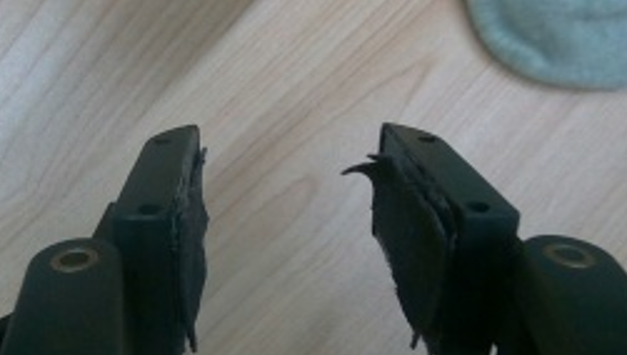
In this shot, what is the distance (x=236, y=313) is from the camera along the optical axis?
0.153 meters

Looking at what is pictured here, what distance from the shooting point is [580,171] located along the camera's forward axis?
174 millimetres

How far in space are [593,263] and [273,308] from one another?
95 millimetres

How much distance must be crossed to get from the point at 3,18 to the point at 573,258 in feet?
0.499

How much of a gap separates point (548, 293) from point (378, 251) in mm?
91

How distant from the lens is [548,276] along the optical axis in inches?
2.94

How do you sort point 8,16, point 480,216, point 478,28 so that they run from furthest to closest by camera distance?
1. point 478,28
2. point 8,16
3. point 480,216

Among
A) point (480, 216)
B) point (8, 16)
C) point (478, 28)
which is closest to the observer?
point (480, 216)

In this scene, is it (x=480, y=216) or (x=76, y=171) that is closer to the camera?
(x=480, y=216)

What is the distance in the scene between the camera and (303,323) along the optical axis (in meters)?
0.156

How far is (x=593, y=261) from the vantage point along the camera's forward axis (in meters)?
0.078

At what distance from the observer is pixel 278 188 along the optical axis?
0.515ft

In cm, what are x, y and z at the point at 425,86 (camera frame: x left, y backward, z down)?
(-3.3, -16.7, -2.7)

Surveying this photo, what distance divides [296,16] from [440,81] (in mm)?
47

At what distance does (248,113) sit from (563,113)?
0.315ft

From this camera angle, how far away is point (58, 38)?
0.487 ft

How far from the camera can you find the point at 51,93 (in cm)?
14.7

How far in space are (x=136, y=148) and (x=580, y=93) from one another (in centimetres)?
13.5

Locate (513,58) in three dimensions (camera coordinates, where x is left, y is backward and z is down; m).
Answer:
(-0.059, -0.169, -0.035)

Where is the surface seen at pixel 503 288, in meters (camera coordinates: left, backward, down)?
(-0.028, -0.083, 0.016)

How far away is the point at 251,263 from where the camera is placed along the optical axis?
154 millimetres

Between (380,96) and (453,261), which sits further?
(380,96)

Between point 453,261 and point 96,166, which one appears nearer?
point 453,261
